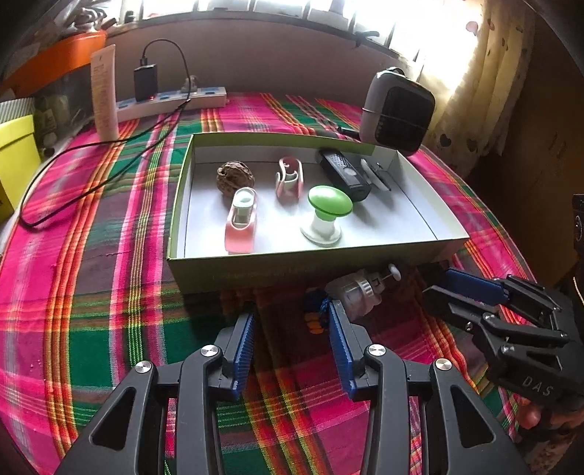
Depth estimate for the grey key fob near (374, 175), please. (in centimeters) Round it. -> I'd estimate 22cm.
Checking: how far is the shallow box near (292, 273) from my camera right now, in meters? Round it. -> It's about 0.13m away.
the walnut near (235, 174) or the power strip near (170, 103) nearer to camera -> The walnut, it seems.
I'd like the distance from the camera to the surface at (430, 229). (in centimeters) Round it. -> Its depth is about 22cm.
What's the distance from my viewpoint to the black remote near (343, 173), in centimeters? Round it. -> 20cm or so.
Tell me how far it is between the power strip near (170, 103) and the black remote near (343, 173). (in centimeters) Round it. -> 32cm
